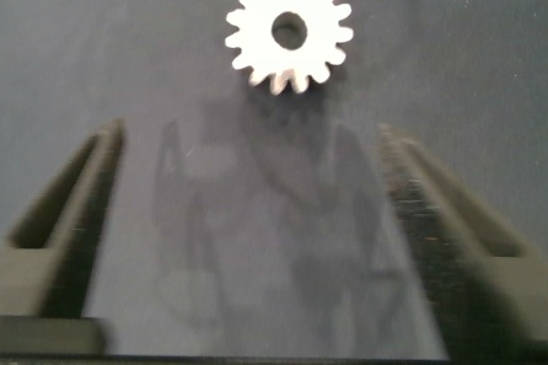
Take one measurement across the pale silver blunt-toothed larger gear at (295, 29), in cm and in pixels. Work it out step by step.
Actual size ≈ 4.6 cm
Opposite edges: (233, 33), (347, 27)
Apparent size = √((347 − 233)² + (33 − 27)²) = 114 px
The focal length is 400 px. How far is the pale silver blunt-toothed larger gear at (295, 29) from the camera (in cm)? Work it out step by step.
Depth = focal length × actual size / apparent size = 400 × 4.6 / 114 = 16.1 cm
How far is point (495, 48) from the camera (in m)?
0.185
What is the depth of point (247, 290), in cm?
21.2
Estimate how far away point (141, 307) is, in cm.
21.9
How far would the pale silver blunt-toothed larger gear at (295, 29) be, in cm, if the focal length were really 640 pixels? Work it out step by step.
Depth = focal length × actual size / apparent size = 640 × 4.6 / 114 = 25.8 cm
